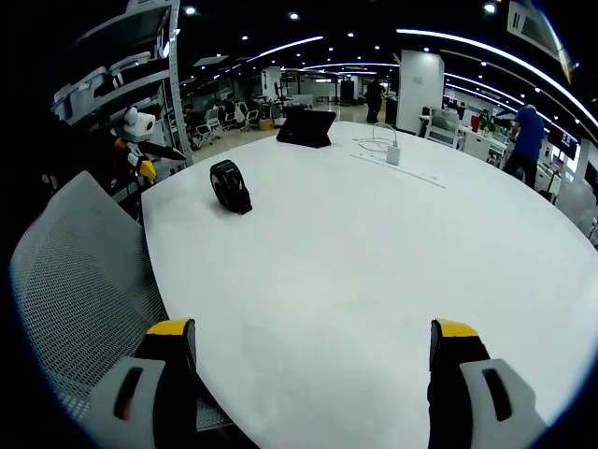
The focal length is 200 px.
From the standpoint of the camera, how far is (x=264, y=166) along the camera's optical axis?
526mm

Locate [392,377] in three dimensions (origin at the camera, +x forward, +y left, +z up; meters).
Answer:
(0.136, -0.081, -0.139)

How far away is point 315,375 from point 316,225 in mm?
218

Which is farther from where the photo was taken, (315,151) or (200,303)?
(315,151)

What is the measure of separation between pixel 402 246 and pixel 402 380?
0.615 ft

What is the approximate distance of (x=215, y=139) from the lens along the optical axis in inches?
167.31

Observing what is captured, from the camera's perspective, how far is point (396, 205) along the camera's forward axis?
0.35 m

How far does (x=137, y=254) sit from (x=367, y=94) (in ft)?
21.08

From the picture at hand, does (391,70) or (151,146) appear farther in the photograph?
(391,70)

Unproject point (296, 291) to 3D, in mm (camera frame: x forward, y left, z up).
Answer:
(222, 12, -71)

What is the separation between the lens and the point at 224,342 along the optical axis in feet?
0.56

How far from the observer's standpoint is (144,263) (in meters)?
0.27

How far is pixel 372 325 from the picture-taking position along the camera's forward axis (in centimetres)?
18.4

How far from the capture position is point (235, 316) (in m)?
0.20

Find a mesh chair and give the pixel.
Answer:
[84, 282]

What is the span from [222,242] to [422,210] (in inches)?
14.28

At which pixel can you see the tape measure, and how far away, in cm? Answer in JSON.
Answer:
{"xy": [231, 185], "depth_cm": 32.7}

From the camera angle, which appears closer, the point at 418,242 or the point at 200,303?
the point at 200,303

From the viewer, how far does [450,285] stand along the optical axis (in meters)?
0.21
